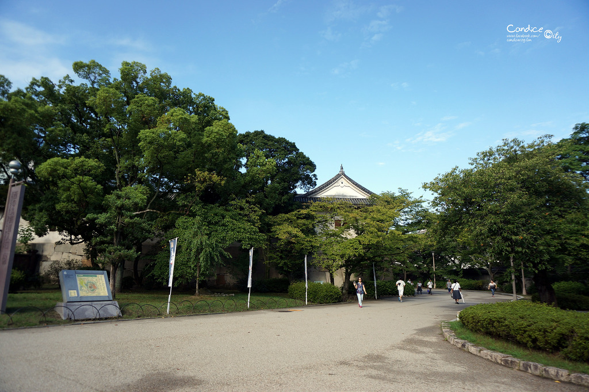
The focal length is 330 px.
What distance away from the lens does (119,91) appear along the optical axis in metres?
18.1

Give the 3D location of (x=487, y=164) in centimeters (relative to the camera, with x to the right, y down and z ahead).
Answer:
(908, -149, 1540)

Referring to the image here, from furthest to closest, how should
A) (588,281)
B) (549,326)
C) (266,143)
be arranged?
(266,143) → (588,281) → (549,326)

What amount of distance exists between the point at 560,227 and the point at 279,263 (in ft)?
57.4

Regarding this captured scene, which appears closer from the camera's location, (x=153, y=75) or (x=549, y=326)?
(x=549, y=326)

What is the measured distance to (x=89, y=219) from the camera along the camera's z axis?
1675 centimetres

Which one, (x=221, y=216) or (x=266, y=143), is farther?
(x=266, y=143)

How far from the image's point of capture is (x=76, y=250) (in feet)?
81.7

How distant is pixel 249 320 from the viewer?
1177 centimetres

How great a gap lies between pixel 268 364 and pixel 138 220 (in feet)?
39.0

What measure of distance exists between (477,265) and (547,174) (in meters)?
25.5

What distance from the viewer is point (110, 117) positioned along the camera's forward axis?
1795 centimetres

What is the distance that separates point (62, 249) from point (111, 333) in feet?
66.7

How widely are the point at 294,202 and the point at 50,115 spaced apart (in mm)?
16716

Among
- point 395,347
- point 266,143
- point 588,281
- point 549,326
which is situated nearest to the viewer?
point 549,326

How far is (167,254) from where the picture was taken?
752 inches

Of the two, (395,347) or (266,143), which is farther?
(266,143)

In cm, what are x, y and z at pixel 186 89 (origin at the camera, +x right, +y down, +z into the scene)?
(-676, -667, 2052)

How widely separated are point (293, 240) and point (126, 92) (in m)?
13.7

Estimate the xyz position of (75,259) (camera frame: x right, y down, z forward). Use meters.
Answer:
(-15.49, 4.51, 23.11)

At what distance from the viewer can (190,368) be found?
5738 millimetres

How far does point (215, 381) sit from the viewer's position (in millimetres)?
5051

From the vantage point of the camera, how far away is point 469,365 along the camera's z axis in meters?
6.42
